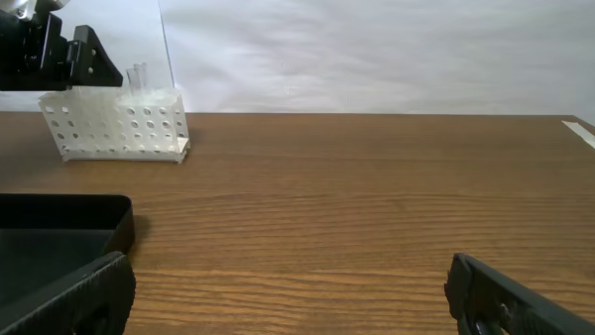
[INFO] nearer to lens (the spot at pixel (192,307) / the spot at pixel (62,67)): the spot at pixel (192,307)
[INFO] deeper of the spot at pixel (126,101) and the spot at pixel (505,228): the spot at pixel (126,101)
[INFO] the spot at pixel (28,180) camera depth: 42.3 centimetres
